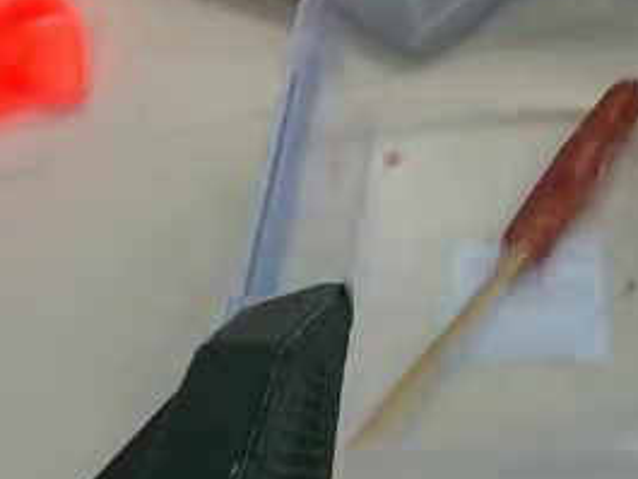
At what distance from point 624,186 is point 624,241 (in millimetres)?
25

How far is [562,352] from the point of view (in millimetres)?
248

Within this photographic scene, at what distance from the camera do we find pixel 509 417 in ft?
0.777

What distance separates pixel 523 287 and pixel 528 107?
9.1 centimetres

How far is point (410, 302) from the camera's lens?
27.3cm

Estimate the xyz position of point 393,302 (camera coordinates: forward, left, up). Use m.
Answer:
(0.274, -0.021, -0.018)

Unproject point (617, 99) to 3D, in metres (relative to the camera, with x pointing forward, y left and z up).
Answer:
(0.310, -0.100, 0.048)

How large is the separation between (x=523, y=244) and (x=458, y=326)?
33 millimetres

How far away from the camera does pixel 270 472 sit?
0.071 meters

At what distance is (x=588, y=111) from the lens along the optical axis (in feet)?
1.049

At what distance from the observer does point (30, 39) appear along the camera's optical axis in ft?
1.344

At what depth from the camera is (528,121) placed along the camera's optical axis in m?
0.328

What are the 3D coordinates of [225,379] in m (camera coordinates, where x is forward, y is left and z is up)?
(0.075, 0.007, -0.011)

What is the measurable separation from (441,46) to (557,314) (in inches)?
5.63

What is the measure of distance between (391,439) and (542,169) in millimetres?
113

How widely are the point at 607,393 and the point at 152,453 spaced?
18.8cm

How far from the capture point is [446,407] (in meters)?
0.244

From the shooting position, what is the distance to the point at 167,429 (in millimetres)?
71
